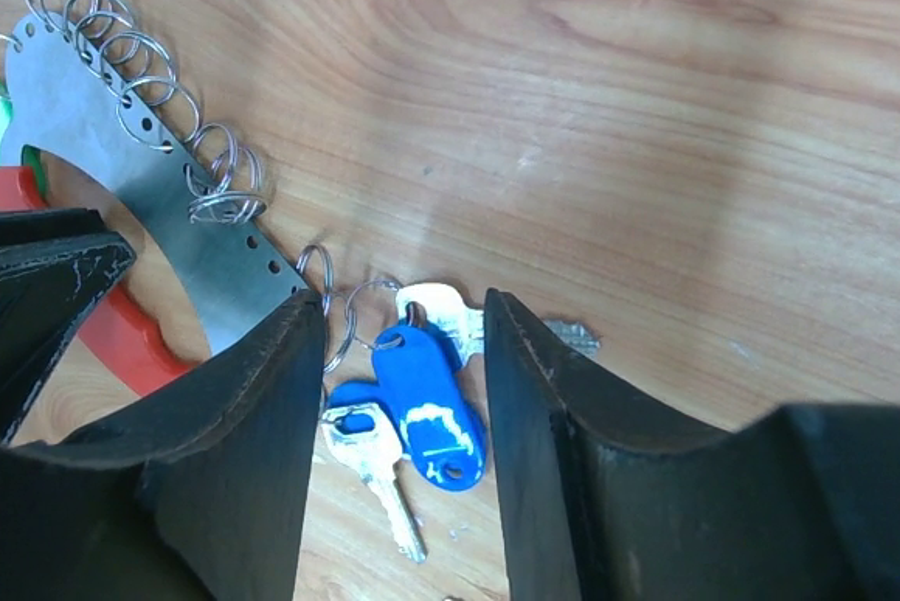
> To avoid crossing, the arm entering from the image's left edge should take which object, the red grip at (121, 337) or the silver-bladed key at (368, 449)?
the red grip
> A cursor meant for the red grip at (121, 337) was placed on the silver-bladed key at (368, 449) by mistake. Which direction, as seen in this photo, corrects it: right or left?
left
